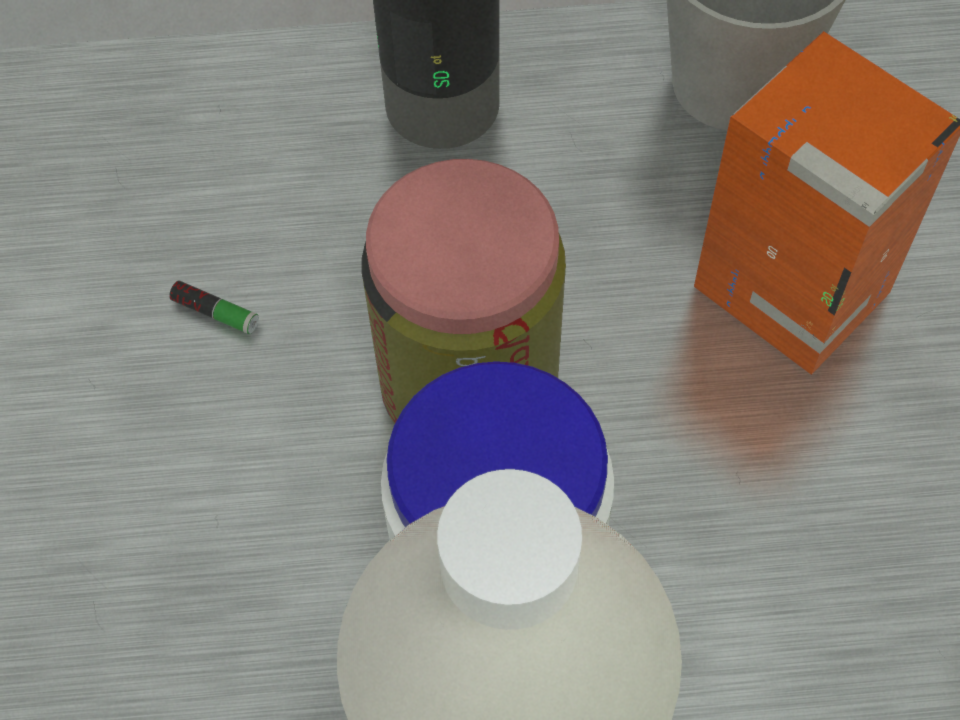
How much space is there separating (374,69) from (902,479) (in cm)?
34.4

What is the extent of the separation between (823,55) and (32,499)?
1.295 ft

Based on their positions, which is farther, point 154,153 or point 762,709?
point 154,153

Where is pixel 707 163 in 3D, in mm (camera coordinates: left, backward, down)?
(-116, -726, -100)

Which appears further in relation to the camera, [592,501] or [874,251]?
[874,251]

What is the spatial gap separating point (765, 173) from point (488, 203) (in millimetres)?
117

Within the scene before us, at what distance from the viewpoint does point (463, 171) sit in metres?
0.572

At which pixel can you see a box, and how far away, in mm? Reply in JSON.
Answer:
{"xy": [821, 198], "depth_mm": 569}

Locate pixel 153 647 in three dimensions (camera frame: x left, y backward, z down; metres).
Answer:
(0.139, -0.607, 0.122)

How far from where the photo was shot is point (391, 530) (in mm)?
491

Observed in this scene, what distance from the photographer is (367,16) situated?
1.782 m

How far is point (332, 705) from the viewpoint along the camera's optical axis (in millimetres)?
593

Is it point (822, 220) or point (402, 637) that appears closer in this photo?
point (402, 637)

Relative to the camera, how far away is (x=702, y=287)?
684 mm

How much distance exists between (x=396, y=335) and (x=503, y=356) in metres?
0.043

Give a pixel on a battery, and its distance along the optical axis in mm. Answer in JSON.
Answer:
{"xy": [214, 307], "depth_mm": 677}

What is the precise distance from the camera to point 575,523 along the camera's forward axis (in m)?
0.297

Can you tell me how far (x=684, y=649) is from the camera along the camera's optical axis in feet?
1.978

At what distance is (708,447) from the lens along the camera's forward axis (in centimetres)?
64.9
